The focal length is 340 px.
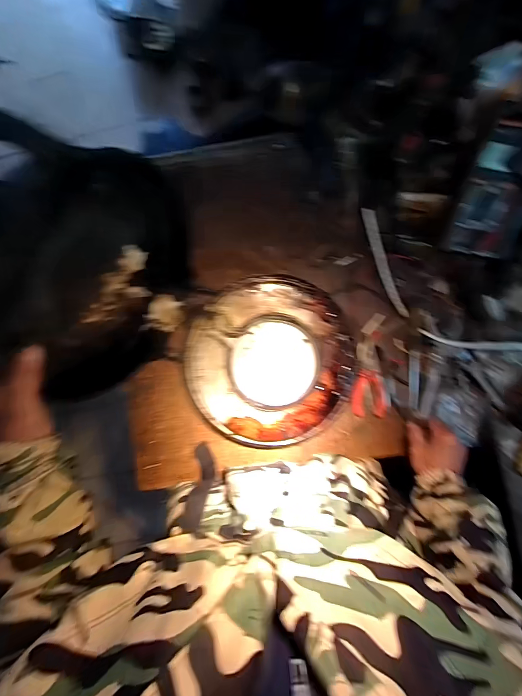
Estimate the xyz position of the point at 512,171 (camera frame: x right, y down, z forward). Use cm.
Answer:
(38.7, -27.2, 51.7)

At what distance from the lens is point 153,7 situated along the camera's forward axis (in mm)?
1344

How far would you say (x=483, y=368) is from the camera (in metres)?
0.60

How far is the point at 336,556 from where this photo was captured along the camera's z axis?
11.48 inches

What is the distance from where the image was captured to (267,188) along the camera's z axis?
65.7 cm

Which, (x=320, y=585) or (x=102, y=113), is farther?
(x=102, y=113)

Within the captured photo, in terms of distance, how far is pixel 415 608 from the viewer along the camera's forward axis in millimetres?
258

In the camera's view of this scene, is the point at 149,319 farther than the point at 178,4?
No

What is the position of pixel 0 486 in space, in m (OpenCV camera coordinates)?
(-0.262, 0.140, 0.337)

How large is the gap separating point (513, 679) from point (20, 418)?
47.8cm

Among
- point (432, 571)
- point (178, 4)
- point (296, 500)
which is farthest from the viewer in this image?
point (178, 4)

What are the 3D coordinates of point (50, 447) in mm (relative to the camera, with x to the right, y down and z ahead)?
(-246, 117, 392)

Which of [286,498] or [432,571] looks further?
[286,498]

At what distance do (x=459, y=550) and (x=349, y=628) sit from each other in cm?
27.9

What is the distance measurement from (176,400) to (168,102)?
146.9 cm

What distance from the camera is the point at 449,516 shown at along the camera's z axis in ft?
1.53

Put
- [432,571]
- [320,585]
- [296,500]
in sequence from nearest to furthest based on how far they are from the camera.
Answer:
[320,585] < [432,571] < [296,500]

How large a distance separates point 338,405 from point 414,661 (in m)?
0.42

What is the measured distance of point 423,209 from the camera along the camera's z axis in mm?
588

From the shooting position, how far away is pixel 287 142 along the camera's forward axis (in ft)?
2.04

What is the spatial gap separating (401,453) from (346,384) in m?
0.15

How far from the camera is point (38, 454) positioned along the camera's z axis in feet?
1.24

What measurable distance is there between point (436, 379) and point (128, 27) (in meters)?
1.76
